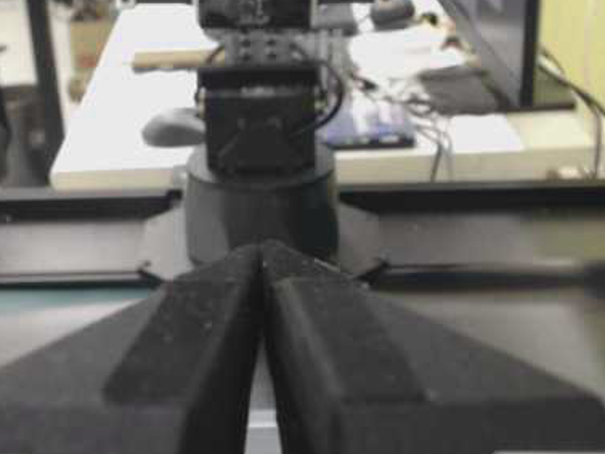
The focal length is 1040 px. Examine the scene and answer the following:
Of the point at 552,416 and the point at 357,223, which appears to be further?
the point at 357,223

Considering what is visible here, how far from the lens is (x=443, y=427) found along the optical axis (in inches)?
3.23

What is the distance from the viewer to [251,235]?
69.0cm

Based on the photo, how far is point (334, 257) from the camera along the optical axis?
2.447ft

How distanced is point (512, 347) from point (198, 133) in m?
0.58

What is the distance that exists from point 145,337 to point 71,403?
2.0 centimetres

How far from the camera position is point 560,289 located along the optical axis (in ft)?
2.50

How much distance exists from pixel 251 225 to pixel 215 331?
580 mm

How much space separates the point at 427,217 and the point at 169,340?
776mm

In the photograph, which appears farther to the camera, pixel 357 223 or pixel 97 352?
pixel 357 223

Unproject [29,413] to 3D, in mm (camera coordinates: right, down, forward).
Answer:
(-22, 15, 83)

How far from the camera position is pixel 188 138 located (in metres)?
1.15

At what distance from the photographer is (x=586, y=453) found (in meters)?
0.08

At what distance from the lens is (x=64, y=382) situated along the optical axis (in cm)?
9.0

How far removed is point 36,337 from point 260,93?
8.65 inches

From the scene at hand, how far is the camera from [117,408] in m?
0.09

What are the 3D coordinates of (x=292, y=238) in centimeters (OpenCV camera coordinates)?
(-0.7, 0.8, 69.9)

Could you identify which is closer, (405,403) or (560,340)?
(405,403)

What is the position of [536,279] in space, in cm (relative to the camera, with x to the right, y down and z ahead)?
(17.1, 3.9, 77.3)

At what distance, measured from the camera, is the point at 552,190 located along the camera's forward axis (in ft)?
2.96

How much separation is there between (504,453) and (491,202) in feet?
2.71
